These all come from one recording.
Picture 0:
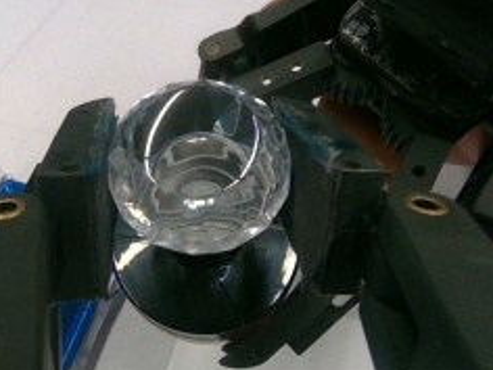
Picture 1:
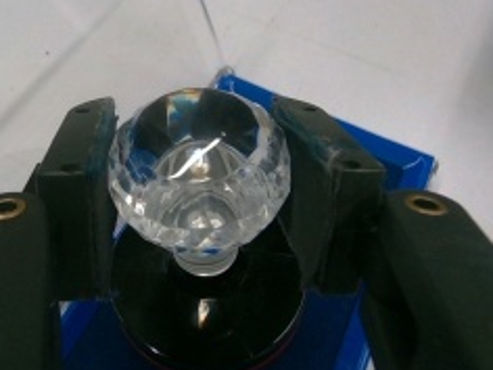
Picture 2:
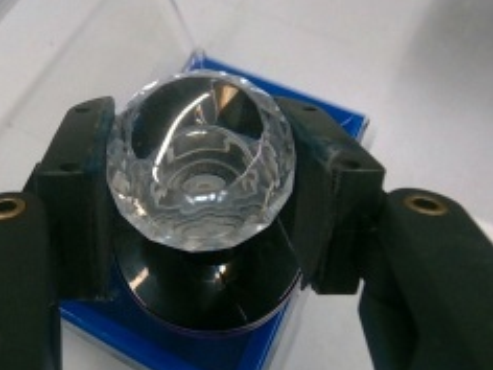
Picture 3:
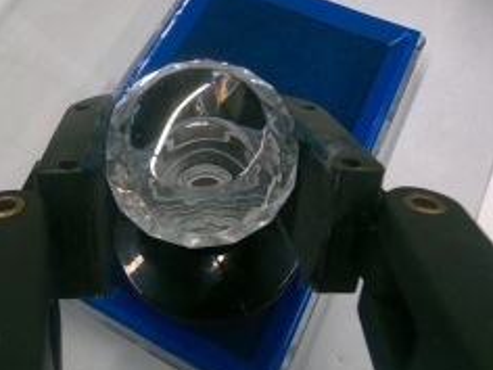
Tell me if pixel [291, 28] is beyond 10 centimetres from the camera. Yes.
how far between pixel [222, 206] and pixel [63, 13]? Roughly 13.3 centimetres.
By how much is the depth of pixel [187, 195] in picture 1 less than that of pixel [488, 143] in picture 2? 13.5 centimetres.
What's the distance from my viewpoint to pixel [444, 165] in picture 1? Roughly 19.0 centimetres.
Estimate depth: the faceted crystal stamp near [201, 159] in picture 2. Roughly 10.2 centimetres.
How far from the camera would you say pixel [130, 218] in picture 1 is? Roughly 9.1 centimetres.
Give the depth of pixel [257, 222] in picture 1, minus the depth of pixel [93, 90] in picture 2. -12.5 centimetres.
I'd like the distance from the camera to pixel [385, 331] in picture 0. Roughly 8.1 centimetres.
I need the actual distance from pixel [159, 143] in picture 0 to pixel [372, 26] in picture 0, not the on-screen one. Roughly 8.4 centimetres.
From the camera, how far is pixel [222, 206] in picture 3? Roughly 9.5 centimetres.
